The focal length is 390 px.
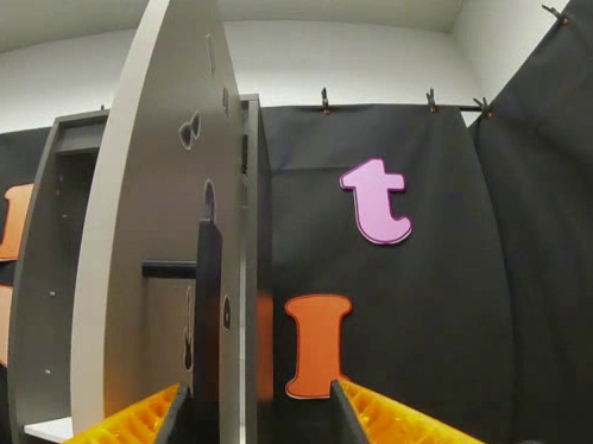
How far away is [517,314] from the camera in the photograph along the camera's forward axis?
822 millimetres

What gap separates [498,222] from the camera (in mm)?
946

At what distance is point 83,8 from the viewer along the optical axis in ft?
5.53

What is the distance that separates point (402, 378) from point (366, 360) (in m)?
0.10

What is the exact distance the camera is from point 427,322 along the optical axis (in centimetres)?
83.7

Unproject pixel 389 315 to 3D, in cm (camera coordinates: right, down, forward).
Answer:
(21.9, 24.6, 84.9)

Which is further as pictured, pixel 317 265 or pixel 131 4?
pixel 131 4

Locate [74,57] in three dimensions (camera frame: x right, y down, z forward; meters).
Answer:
(-1.282, -1.102, 1.762)

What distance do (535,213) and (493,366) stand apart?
432 mm

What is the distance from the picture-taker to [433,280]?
0.88 meters

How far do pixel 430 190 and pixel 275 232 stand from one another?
435 mm

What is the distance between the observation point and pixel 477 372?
776 millimetres

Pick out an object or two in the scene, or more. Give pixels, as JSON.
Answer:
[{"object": "cabinet door", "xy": [159, 249]}]

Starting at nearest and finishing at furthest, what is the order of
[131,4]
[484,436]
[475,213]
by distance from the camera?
[484,436]
[475,213]
[131,4]

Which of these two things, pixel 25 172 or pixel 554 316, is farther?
pixel 25 172

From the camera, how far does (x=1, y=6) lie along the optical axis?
1.42 meters

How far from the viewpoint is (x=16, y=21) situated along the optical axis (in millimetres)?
1585

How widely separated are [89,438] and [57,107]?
2028 mm
